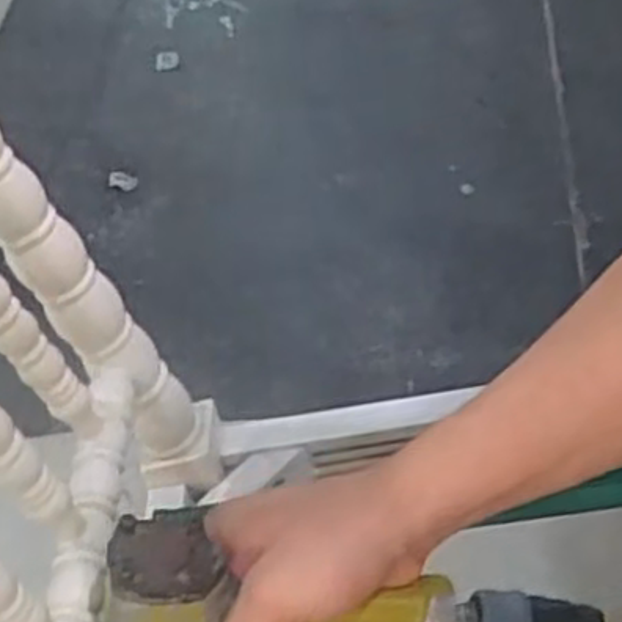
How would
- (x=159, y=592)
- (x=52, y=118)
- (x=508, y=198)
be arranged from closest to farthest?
(x=159, y=592) → (x=508, y=198) → (x=52, y=118)

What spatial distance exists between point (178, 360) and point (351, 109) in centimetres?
61.5

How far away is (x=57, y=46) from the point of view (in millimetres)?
2019

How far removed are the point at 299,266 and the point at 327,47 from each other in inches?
23.16

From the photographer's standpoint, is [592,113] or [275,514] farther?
[592,113]

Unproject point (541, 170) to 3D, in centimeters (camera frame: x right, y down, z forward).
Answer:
(34.8, -21.3, 155.9)

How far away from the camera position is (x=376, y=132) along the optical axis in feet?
5.51

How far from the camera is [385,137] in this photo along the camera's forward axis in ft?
5.49

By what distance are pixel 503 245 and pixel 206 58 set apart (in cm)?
75.1

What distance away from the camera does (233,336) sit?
137.6cm

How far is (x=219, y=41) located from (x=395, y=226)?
0.66m

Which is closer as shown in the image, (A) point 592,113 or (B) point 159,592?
(B) point 159,592

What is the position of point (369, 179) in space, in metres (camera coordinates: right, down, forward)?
(0.090, -0.200, 1.591)

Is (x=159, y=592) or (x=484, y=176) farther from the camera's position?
(x=484, y=176)

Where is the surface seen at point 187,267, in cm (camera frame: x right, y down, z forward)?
(-17.1, -6.0, 148.3)

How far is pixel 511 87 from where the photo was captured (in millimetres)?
1717

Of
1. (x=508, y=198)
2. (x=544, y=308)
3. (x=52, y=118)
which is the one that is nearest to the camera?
(x=544, y=308)

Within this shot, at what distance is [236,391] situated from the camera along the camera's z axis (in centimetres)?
130.4

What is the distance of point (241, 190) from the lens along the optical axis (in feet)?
5.31

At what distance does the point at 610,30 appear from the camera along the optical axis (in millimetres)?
1775

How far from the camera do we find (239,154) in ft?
5.57

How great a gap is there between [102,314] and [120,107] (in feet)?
4.24
